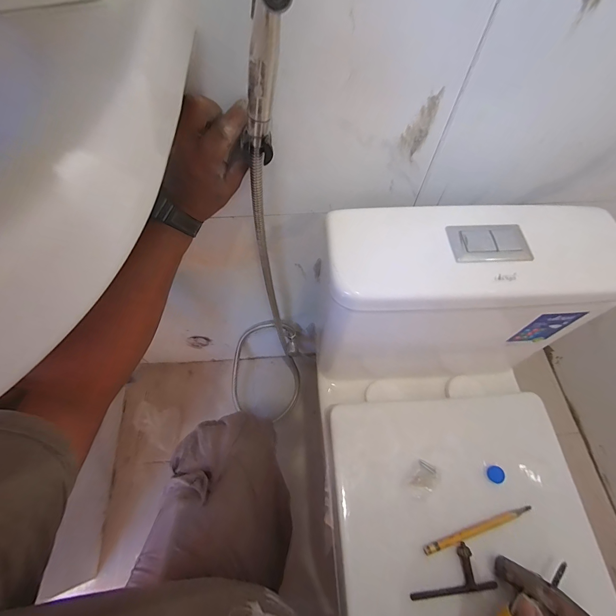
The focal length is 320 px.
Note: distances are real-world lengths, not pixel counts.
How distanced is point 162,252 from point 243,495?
1.342 ft

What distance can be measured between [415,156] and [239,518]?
0.57m

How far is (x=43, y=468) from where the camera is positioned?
0.23 m

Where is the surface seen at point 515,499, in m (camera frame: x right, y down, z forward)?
(0.283, 0.261, 0.437)

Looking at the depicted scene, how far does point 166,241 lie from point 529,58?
0.40 m

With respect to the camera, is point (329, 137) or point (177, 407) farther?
point (177, 407)

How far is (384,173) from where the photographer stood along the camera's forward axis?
399 mm

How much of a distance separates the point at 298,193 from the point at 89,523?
85.6cm

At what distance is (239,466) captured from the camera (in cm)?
54.6

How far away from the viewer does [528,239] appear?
13.96 inches

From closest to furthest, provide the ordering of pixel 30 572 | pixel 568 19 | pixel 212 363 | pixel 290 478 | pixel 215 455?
pixel 30 572 → pixel 568 19 → pixel 215 455 → pixel 290 478 → pixel 212 363

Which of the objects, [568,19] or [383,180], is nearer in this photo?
[568,19]

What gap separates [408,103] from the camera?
33.3cm

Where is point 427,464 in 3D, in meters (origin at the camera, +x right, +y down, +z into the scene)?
(0.167, 0.220, 0.449)

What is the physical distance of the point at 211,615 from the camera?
0.931ft

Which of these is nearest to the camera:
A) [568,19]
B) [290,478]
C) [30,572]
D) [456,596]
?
[30,572]

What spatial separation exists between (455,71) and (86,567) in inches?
42.30

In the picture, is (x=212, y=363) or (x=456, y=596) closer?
(x=456, y=596)

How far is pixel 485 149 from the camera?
394mm

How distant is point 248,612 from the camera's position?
1.054ft

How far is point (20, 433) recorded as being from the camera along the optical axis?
0.750 feet

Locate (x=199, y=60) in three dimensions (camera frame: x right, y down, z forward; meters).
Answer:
(-0.094, -0.214, 0.277)

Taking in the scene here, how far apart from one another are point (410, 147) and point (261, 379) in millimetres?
735
